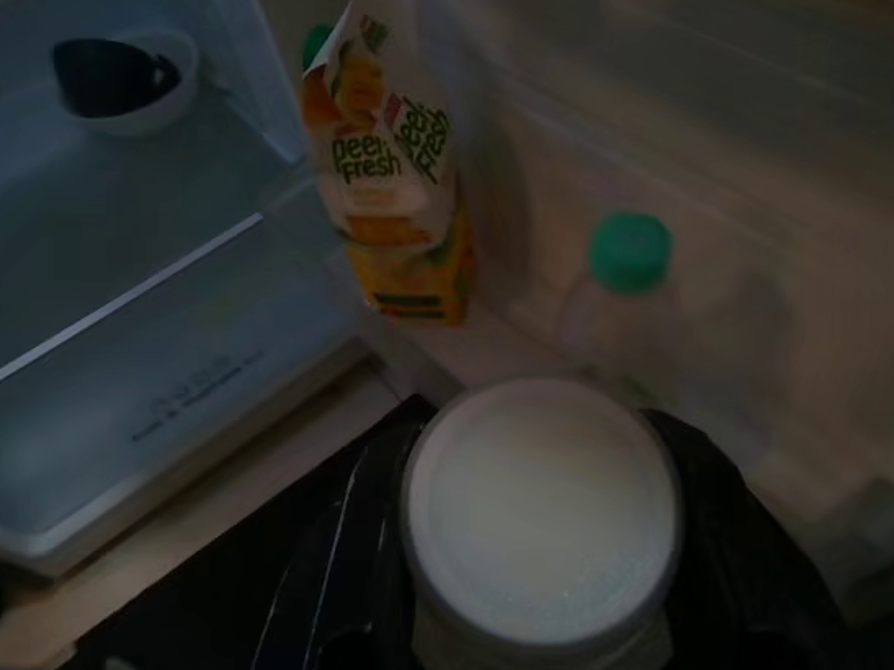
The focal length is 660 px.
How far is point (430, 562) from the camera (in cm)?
7.6
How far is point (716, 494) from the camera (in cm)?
7.8
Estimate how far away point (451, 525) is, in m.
0.08
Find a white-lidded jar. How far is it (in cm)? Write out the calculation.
Location: (538, 530)
Opposite edges: (402, 542), (682, 542)
Span in the image = 682 − 402 = 280 px
Physical span ≈ 3.2 cm
Distance from the camera = focal length × physical span / span in the image = 660 × 3.2 / 280 = 7.5 cm
